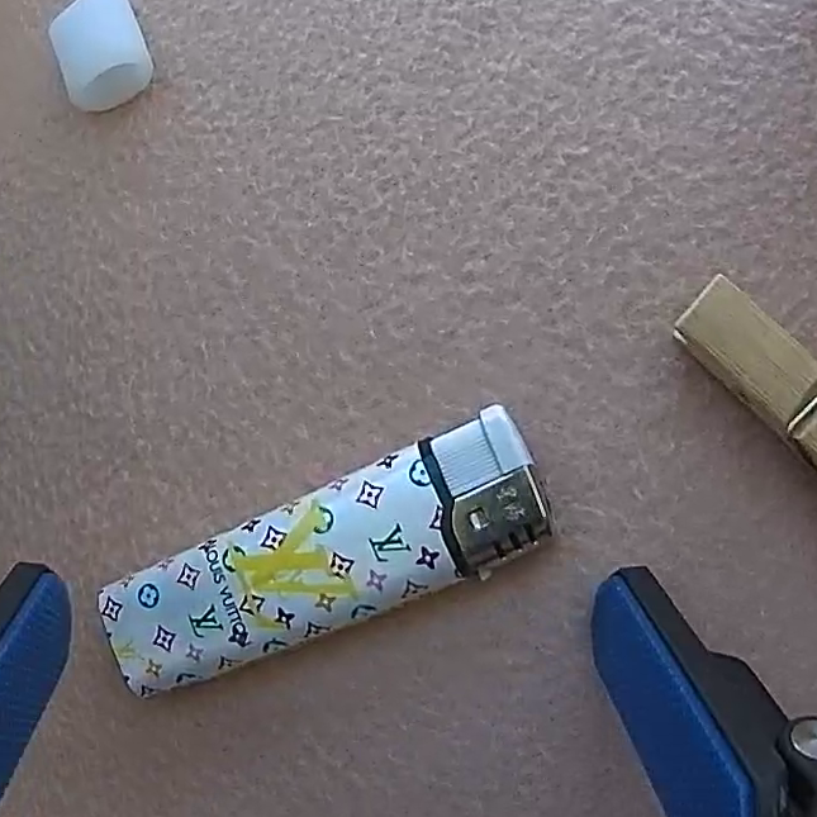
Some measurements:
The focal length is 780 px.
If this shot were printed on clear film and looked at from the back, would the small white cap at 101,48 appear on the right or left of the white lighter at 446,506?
Right

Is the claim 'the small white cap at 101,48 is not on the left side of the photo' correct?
No

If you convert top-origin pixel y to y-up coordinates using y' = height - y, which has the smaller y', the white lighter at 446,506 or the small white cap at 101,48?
The white lighter

